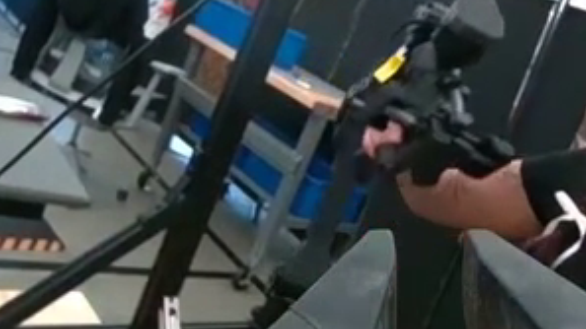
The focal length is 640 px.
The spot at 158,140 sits 9.6 feet from the camera.
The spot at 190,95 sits 9.1 feet from the camera.
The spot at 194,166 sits 2.5 feet from the camera.
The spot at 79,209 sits 3.8 feet from the camera.
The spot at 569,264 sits 2.3 feet from the camera.
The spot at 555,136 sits 7.0 feet from the camera.
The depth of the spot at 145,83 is 8.9 feet.
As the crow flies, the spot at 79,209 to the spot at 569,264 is 2.7 feet.
